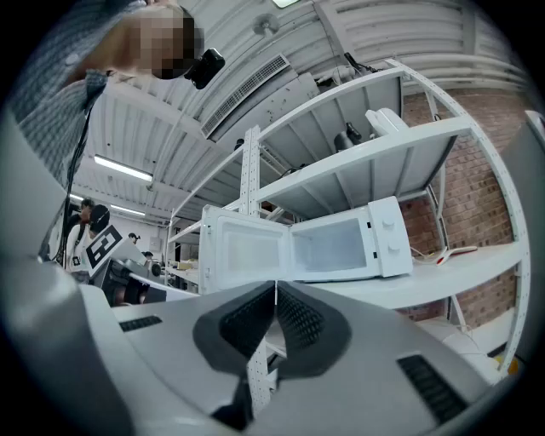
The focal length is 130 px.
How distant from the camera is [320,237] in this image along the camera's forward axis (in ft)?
2.42

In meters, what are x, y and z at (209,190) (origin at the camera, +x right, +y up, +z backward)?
(-0.614, 0.244, -1.124)

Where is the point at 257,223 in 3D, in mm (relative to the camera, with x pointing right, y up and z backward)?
(-57, -25, -433)

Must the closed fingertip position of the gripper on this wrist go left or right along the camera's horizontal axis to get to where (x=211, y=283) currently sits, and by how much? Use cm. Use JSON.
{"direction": "left", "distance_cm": 14.5}

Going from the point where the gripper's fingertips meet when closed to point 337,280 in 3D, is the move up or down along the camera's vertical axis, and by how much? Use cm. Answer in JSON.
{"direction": "down", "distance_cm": 19.4}

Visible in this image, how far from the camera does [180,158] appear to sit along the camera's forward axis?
5.087 feet

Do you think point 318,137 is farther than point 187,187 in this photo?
No

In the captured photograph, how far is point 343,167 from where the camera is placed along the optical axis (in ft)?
1.27

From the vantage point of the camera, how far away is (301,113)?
1.835 feet

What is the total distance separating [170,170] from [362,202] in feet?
8.31

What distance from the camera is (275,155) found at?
2.881 ft

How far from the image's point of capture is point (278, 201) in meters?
0.66

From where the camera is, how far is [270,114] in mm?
1100

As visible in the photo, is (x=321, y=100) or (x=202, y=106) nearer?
(x=321, y=100)

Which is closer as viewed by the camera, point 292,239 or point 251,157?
point 292,239

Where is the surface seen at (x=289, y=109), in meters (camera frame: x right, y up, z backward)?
(0.145, 1.052, -1.051)

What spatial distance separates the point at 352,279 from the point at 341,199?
472 millimetres

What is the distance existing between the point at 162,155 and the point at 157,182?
83.5cm

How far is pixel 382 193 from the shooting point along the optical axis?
0.61 meters

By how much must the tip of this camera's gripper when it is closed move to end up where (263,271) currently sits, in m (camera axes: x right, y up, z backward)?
(-0.030, -0.134, -0.312)

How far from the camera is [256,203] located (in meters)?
0.58

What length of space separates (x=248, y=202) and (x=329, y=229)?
391mm

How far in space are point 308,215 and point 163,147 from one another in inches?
83.01

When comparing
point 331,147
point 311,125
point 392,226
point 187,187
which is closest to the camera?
point 392,226

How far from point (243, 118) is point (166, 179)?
1.77 meters

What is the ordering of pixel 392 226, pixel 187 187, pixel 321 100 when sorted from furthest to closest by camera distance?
pixel 187 187, pixel 321 100, pixel 392 226

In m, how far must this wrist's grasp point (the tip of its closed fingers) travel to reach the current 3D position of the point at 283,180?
0.45
